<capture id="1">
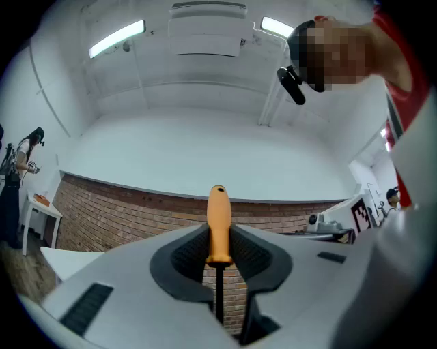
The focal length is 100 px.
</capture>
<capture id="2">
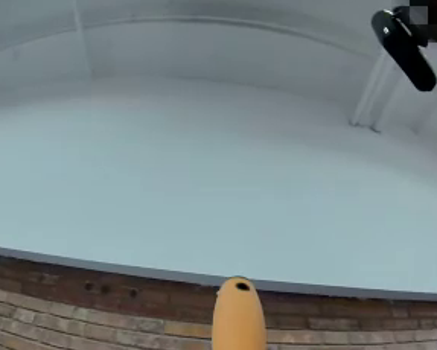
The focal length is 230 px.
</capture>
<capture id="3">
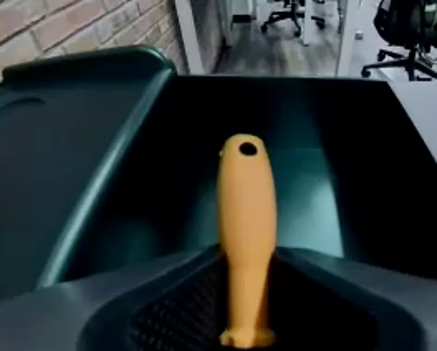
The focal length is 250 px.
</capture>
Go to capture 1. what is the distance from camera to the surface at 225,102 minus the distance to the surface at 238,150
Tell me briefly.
Estimated 0.452 m.
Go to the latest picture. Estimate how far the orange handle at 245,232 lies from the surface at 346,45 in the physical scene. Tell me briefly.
~1.122 m
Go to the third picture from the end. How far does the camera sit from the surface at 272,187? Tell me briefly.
Roughly 1.010 m from the viewpoint.
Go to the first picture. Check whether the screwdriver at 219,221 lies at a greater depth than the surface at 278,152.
no
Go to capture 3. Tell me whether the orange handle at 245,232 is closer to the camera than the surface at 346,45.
yes
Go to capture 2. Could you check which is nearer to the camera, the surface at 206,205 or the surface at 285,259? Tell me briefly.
The surface at 285,259 is closest.
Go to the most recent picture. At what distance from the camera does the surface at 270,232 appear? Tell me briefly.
It's roughly 0.106 m from the lens.
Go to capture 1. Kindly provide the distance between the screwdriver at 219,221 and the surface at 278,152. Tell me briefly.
Looks like 1.535 m.
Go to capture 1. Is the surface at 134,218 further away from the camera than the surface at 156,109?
no
